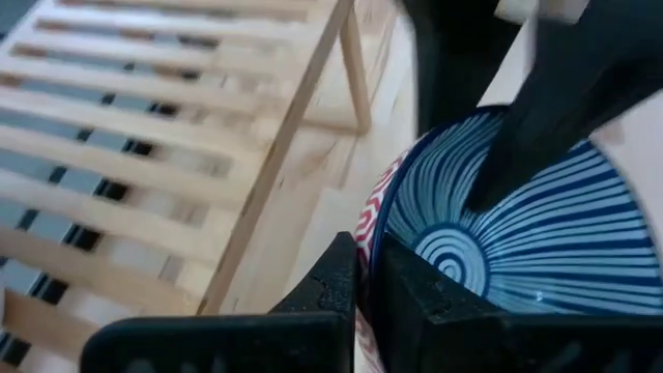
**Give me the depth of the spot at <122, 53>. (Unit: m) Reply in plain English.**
In this image, the depth of the spot at <122, 53> is roughly 0.245 m.

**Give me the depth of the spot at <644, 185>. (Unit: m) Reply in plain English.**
In this image, the depth of the spot at <644, 185> is roughly 0.305 m.

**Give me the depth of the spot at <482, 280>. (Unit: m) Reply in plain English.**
In this image, the depth of the spot at <482, 280> is roughly 0.141 m.

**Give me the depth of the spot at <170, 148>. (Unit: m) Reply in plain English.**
In this image, the depth of the spot at <170, 148> is roughly 0.196 m.

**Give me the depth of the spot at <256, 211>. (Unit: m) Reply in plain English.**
In this image, the depth of the spot at <256, 211> is roughly 0.181 m.

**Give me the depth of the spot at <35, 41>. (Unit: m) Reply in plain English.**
In this image, the depth of the spot at <35, 41> is roughly 0.268 m.

